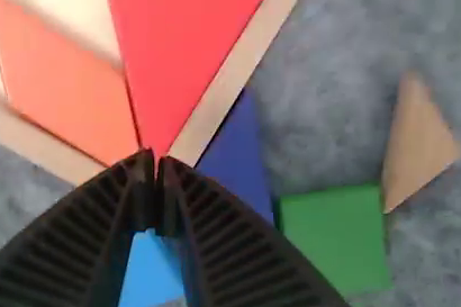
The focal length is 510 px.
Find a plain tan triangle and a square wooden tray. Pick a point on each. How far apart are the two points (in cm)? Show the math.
Plain tan triangle: at (416, 143), depth ≈ 16.9 cm
Square wooden tray: at (264, 32), depth ≈ 15.8 cm
Difference in the image plane ≈ 6.3 cm
Depth difference = 16.9 - 15.8 = 1.1 cm
Straight-line distance = √(difference in the image plane² + depth difference²) = √(6.3² + 1.1²) = 6.4 cm
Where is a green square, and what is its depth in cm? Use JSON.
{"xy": [335, 235], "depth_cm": 17.0}
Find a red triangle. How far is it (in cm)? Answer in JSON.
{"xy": [183, 8], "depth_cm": 15.2}
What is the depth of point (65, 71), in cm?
15.0
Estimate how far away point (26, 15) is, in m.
0.150
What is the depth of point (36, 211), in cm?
16.3
